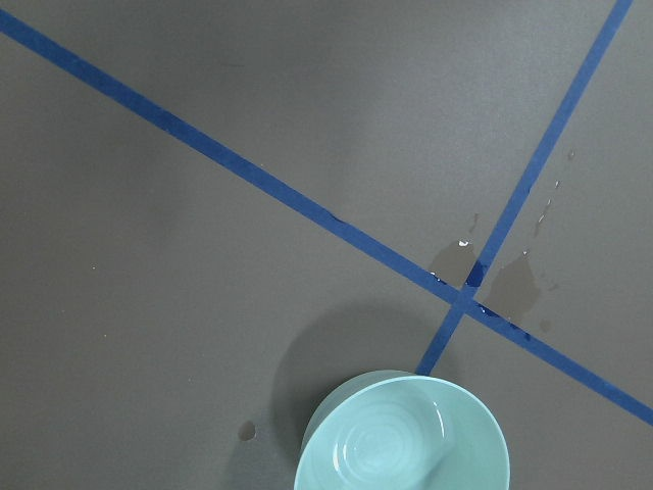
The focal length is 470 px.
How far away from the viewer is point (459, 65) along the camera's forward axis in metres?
0.28

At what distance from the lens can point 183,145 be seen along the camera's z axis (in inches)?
10.19

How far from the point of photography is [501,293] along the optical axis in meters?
0.30

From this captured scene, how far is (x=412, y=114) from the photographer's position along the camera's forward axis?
28.1 centimetres

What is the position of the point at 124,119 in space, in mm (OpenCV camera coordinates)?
(-108, -68, 253)

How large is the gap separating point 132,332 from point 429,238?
179 mm

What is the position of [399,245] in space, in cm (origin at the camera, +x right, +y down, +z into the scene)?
(4.4, -0.1, 28.5)

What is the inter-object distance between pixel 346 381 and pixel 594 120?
228 millimetres

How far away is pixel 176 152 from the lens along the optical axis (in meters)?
0.26

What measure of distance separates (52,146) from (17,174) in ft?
0.07

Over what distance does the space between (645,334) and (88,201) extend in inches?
14.20

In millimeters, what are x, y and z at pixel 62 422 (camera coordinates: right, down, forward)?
(-144, 95, 257)

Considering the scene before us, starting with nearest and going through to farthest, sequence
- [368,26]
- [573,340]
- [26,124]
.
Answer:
[26,124], [368,26], [573,340]

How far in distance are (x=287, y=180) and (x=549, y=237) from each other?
17.1cm

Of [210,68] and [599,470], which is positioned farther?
[599,470]

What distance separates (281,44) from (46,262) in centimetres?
17.3

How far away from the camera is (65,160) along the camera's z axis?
0.25 m

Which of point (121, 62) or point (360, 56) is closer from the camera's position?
point (121, 62)

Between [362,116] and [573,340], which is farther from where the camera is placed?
[573,340]

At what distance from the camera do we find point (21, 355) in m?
0.25

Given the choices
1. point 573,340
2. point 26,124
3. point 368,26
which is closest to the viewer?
point 26,124

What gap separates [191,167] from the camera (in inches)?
10.25

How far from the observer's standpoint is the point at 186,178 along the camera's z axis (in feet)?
0.85
